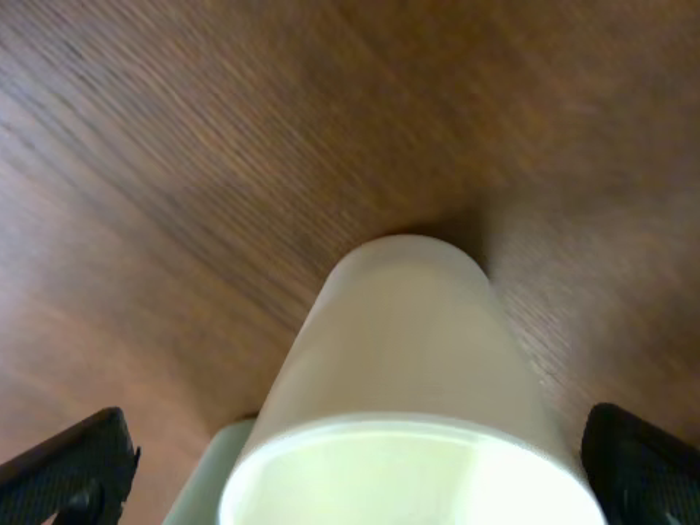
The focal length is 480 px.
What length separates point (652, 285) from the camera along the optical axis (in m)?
0.151

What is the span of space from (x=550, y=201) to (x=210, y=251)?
0.111 metres

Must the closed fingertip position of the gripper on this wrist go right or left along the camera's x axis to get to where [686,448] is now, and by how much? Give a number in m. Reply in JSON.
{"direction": "right", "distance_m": 0.050}

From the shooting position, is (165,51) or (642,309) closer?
(165,51)

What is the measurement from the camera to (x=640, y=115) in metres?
0.125

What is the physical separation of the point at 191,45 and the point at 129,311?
103 millimetres

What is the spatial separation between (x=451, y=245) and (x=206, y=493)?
0.127 meters

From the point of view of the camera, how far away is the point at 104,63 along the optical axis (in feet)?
0.441

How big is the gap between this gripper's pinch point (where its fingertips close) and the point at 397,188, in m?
0.076

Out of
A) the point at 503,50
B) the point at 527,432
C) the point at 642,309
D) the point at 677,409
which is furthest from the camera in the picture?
the point at 677,409

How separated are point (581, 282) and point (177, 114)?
5.38 inches

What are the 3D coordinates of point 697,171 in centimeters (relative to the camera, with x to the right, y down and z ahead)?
(9.9, -2.6, 13.0)

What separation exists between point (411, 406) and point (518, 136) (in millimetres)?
89

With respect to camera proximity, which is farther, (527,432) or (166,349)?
(166,349)

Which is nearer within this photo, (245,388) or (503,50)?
(503,50)

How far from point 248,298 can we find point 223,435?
7.0cm

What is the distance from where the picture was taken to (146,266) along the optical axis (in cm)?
17.0

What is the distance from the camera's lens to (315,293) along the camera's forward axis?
0.168 metres

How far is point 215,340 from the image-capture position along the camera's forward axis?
0.185 m

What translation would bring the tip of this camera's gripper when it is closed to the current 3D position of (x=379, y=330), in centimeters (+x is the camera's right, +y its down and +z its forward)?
(0.4, -2.0, 0.4)

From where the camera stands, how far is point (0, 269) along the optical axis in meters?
0.179

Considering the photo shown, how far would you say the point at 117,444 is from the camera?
0.298 feet

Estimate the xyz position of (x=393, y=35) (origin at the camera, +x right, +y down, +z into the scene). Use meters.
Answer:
(0.011, -0.059, 0.122)

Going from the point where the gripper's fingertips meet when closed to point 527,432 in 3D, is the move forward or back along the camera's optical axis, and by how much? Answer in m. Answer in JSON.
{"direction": "back", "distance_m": 0.019}

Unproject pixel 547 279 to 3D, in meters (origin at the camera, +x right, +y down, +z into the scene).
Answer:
(0.065, 0.006, 0.154)

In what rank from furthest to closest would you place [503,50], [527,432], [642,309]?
[642,309]
[503,50]
[527,432]

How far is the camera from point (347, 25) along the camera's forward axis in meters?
0.122
